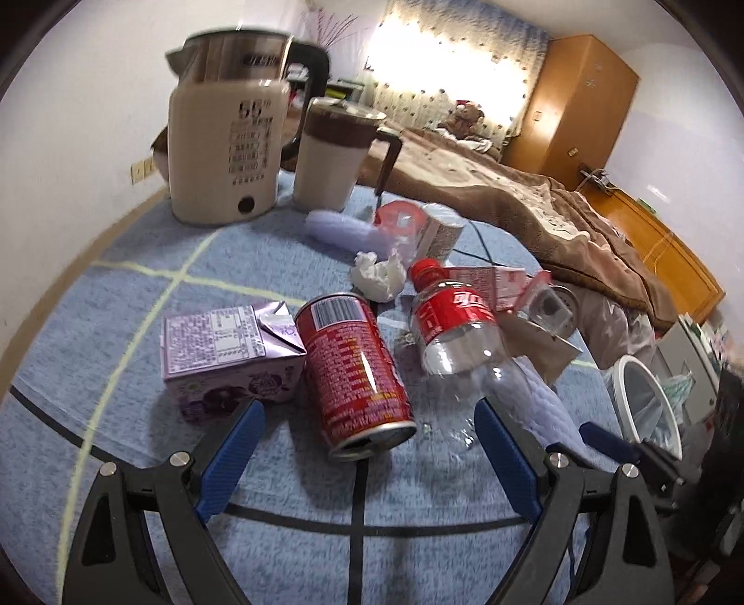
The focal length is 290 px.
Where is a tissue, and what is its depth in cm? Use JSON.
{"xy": [377, 275], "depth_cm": 22.3}
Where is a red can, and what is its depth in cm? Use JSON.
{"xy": [358, 373], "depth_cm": 13.5}
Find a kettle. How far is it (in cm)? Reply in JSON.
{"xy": [228, 149], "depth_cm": 21.7}
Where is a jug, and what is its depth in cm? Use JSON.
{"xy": [335, 154], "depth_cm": 27.4}
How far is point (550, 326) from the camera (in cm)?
19.7
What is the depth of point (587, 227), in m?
1.106
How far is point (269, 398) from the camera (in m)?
0.150
